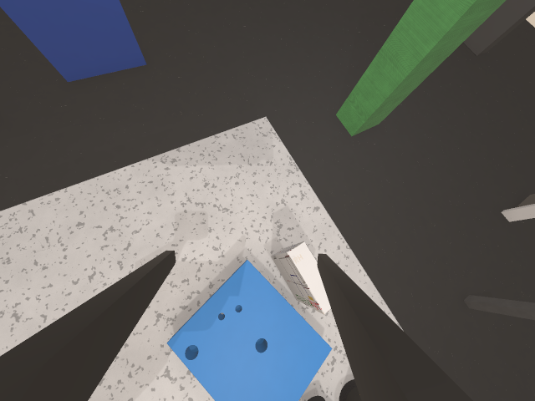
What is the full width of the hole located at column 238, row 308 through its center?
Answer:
Approximately 9 millimeters.
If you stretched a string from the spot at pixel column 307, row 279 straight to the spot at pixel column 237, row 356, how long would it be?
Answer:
Approximately 131 millimeters.
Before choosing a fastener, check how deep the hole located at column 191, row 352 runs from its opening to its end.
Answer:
Approximately 24 millimeters.
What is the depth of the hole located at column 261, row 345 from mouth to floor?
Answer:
Approximately 28 millimeters.
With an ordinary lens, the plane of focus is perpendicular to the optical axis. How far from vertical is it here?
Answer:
Approximately 69°.
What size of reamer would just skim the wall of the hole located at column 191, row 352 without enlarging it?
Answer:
Approximately 15 millimeters.
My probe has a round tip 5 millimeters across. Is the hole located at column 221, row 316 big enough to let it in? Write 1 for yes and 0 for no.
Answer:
1
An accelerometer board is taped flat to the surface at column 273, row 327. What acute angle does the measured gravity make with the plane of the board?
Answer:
Approximately 90°.
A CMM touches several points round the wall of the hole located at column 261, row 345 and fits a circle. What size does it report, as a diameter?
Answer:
Approximately 15 millimeters.
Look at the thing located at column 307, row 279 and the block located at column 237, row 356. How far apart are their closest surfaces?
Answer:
Approximately 13 millimeters.
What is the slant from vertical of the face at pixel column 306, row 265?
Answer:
Approximately 90°.
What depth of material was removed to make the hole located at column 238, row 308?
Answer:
Approximately 15 millimeters.
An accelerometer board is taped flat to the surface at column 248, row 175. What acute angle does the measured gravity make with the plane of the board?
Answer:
Approximately 90°.
